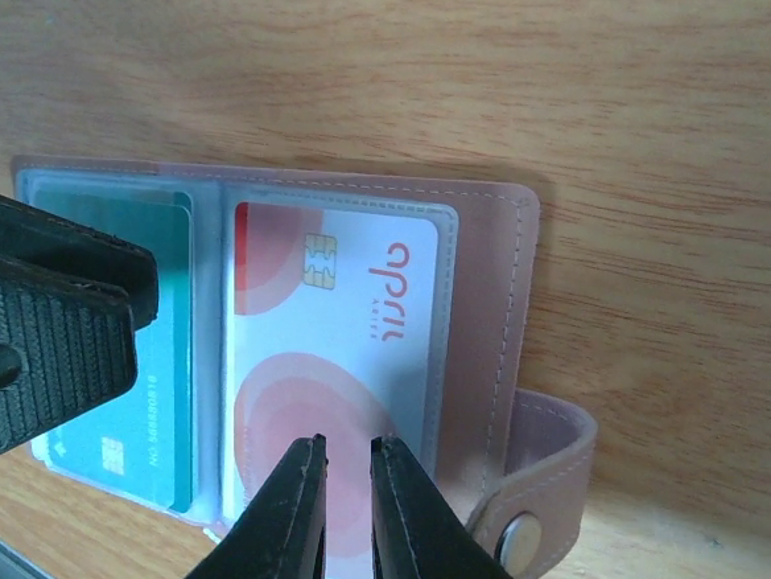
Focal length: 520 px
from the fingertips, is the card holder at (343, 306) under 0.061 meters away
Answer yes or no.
yes
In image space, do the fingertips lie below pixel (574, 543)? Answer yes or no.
no
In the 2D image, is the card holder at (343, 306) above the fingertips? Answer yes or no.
yes
